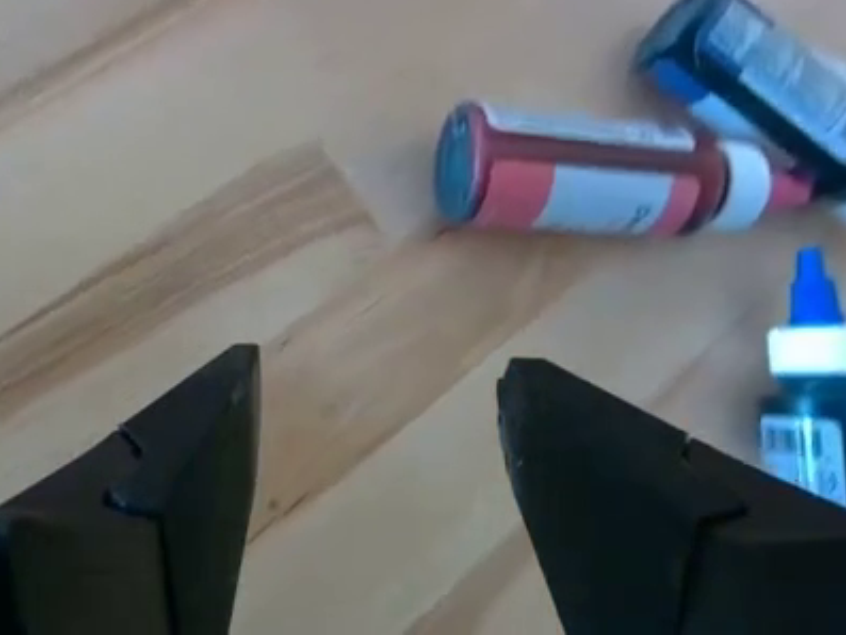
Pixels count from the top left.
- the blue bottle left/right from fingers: Right 0.135 metres.
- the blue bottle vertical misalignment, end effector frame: Down 0.060 metres.
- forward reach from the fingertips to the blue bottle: 0.070 metres.
